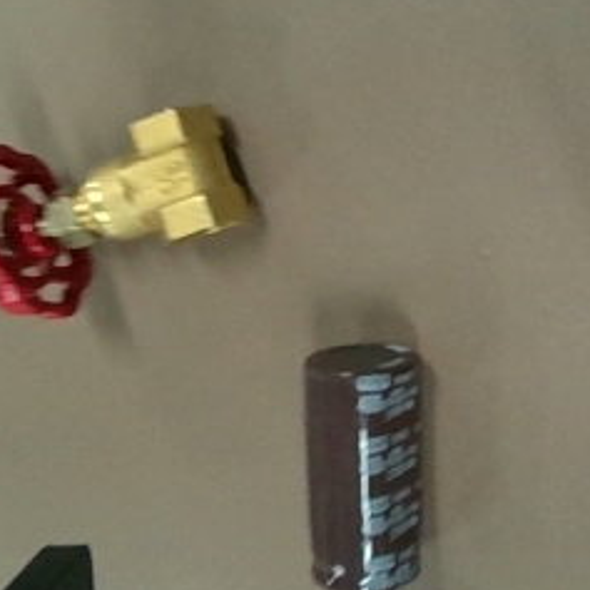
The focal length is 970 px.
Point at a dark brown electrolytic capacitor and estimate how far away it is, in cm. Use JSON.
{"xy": [362, 389], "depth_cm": 24.1}
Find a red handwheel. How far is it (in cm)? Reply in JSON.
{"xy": [41, 277], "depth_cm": 27.6}
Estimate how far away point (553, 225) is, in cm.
24.6
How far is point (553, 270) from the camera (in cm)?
24.8
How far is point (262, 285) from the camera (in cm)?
28.0
